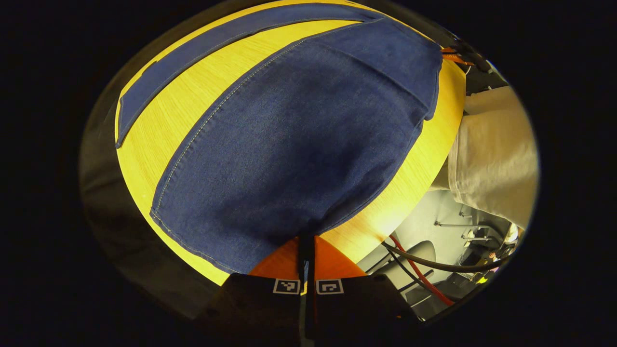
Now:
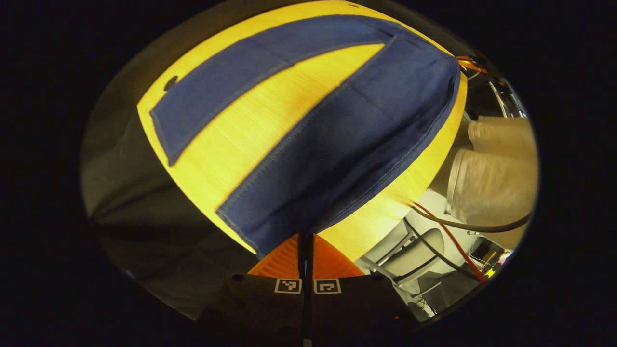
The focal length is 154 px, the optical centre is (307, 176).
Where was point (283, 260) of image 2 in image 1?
on the gripper
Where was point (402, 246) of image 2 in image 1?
[388, 260]
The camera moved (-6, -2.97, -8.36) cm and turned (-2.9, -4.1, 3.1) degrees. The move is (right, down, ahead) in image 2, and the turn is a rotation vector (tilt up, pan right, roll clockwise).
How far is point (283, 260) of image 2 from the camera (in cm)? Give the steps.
In image 1: it moves with the camera, so can't triangulate
Estimated depth ≈ 9.1 cm
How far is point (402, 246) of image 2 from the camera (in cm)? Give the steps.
In image 1: (388, 260)
Lens distortion: too large to triangulate
Estimated depth ≈ 56.2 cm
